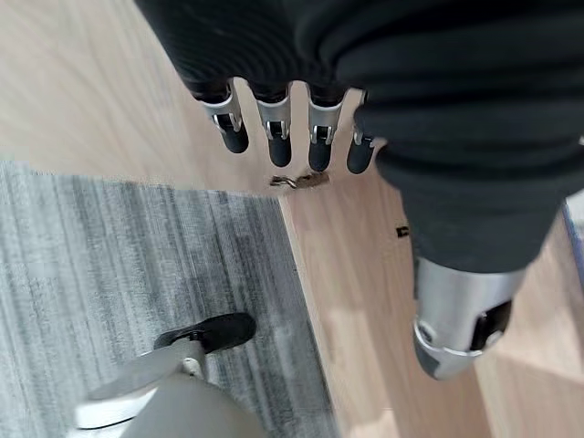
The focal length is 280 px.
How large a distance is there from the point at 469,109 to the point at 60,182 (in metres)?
0.660

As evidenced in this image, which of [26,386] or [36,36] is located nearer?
[36,36]

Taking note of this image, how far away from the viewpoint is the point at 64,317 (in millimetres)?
500

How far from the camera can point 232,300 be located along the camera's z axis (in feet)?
1.880

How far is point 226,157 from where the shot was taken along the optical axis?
380 millimetres

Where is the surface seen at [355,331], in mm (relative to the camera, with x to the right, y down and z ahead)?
(109, 189, 555)

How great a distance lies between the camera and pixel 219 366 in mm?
556

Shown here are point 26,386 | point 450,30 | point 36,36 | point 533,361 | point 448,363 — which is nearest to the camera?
point 450,30

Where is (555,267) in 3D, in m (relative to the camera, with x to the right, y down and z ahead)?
(0.203, 0.027, 0.227)

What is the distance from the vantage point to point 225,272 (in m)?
0.575

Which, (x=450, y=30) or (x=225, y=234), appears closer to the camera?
(x=450, y=30)

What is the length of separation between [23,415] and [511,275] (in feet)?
2.353

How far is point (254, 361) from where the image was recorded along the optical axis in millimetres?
573

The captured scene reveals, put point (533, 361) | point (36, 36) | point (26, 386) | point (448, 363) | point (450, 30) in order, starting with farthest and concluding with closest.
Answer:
point (26, 386), point (533, 361), point (36, 36), point (448, 363), point (450, 30)

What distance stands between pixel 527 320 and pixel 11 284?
71.3cm

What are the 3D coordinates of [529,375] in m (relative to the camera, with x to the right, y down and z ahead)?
(0.171, 0.105, 0.213)

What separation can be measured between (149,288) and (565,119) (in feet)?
1.971

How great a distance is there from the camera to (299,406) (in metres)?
0.587

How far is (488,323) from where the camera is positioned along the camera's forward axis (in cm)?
6.7

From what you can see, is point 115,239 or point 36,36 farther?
point 115,239

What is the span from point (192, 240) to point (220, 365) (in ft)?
0.818

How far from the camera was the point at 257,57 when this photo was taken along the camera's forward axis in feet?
0.224

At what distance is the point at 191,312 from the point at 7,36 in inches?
18.28
